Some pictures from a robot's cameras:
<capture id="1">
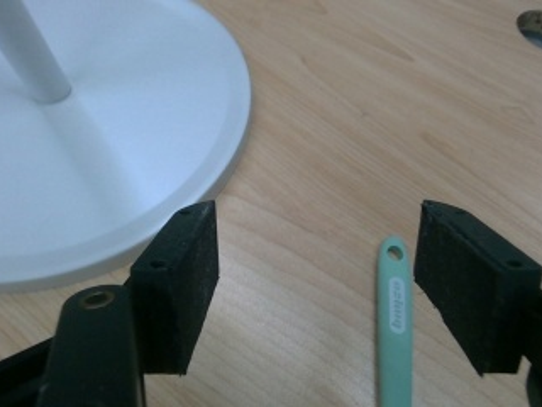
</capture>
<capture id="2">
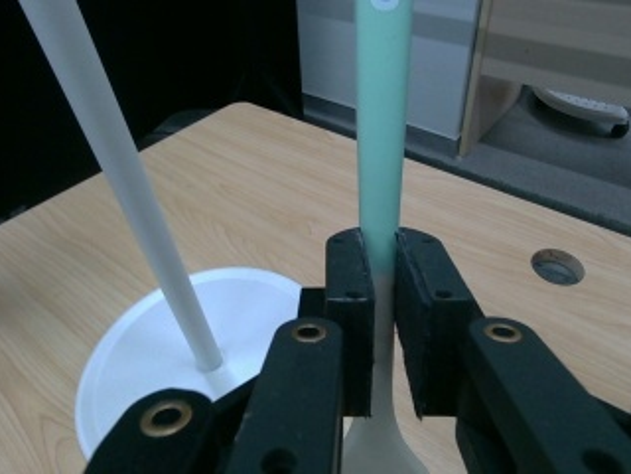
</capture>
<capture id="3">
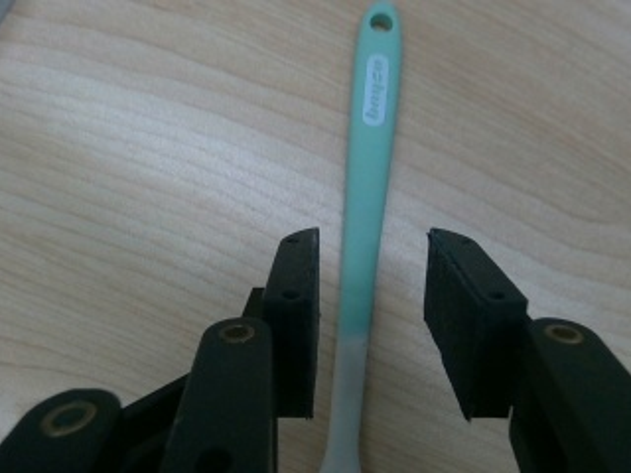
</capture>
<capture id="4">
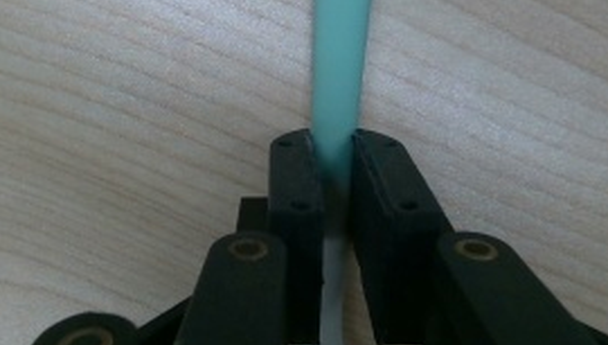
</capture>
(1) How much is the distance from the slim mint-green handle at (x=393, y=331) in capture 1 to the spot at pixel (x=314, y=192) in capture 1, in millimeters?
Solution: Looks like 76 millimetres.
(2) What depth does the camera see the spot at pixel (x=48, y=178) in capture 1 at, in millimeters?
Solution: The spot at pixel (x=48, y=178) in capture 1 sits about 176 millimetres away.
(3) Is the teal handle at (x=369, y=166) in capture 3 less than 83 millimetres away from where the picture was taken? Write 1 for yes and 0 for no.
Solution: 0
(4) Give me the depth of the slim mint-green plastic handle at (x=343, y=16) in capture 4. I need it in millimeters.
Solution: About 102 millimetres.
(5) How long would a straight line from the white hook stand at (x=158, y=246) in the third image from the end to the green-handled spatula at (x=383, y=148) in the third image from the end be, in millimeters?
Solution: ~198 millimetres
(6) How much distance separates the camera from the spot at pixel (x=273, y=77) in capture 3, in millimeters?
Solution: 143 millimetres from the camera.
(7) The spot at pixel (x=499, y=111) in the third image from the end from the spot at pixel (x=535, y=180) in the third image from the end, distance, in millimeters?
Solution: 435 millimetres
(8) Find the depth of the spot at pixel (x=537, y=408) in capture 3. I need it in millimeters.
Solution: Close to 64 millimetres.
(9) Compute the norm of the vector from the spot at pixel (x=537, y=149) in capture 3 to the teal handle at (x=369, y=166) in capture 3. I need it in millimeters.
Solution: I get 57 millimetres.
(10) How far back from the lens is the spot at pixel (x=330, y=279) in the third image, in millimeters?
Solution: Its depth is about 134 millimetres.
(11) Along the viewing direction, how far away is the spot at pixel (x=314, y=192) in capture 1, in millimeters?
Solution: The depth is 189 millimetres.
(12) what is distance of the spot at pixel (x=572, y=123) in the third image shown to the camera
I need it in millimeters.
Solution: It's 139 millimetres away.
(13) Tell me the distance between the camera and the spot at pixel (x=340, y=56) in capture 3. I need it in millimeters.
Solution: Estimated at 144 millimetres.
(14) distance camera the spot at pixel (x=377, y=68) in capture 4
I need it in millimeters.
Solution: Roughly 110 millimetres.
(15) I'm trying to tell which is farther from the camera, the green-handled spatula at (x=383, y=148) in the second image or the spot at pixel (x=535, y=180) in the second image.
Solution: The spot at pixel (x=535, y=180) in the second image, I'd say.
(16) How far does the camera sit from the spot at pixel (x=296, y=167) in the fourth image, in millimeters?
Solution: It's about 84 millimetres away.
